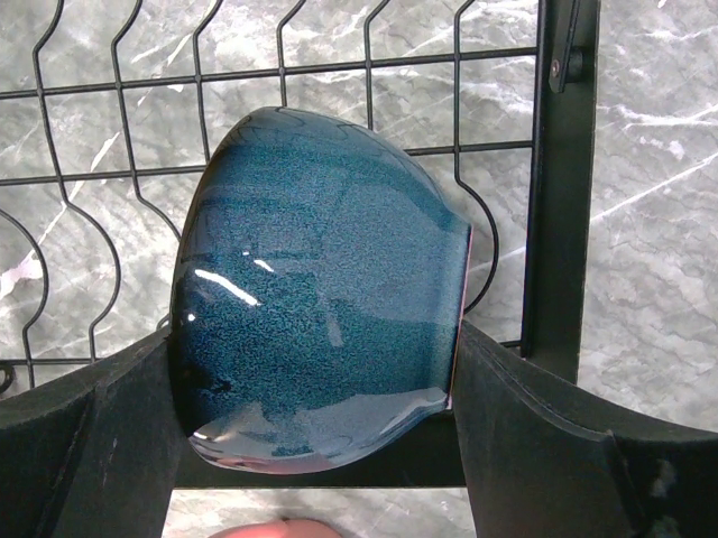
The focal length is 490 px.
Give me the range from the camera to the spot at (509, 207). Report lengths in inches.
9.1 in
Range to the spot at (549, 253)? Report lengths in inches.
7.7 in
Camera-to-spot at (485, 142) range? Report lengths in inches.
8.8 in
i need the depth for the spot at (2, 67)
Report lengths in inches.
8.8 in
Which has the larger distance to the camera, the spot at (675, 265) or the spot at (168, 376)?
the spot at (675, 265)
